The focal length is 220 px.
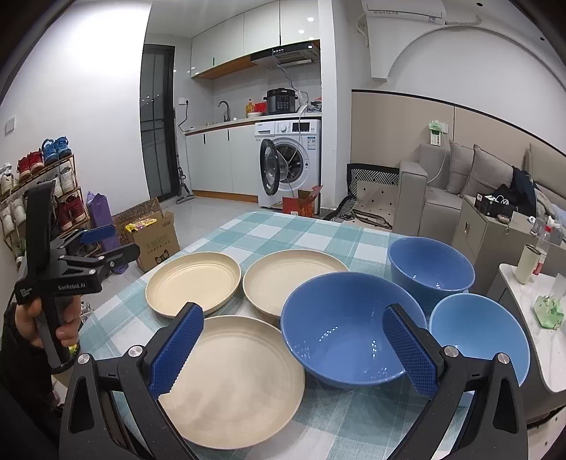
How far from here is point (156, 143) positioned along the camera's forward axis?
2012mm

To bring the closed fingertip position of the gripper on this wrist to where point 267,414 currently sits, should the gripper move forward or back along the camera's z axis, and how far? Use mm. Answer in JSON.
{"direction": "forward", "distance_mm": 59}

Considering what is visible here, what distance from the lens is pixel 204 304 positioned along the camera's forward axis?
350 millimetres

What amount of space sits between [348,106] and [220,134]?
4.508ft

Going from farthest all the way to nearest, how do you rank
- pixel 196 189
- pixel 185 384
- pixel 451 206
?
pixel 196 189, pixel 451 206, pixel 185 384

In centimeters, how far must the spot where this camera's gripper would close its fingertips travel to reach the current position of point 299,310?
13.7

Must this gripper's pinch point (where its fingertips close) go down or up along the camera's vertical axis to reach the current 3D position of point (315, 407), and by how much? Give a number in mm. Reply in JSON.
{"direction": "down", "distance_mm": 154}

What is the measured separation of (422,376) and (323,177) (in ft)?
5.938

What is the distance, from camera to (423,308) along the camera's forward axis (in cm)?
28.0

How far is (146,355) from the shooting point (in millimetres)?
61

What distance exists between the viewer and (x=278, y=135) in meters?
1.686

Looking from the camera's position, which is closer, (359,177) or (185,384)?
(185,384)

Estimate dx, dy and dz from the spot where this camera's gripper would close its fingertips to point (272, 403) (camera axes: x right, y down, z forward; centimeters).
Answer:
(-2.5, 14.7, 7.3)

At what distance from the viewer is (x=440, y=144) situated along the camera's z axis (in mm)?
1502

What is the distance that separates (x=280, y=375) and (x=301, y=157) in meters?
1.728

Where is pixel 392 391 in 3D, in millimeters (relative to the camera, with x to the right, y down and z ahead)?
(126, 186, 208)

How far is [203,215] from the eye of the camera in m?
2.051

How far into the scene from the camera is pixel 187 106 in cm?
215.1

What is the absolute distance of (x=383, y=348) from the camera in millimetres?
246

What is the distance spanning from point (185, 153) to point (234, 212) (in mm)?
1241

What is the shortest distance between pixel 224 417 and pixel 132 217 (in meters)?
1.749

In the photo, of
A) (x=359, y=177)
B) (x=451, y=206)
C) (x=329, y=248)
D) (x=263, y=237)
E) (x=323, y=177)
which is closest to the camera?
(x=329, y=248)

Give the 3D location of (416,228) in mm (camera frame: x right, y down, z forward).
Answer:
(867, -119, 1343)

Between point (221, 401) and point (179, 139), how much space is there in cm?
288.8

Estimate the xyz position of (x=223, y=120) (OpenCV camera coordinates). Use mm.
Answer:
(-967, -1724, 2535)

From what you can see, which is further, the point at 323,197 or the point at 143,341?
the point at 323,197
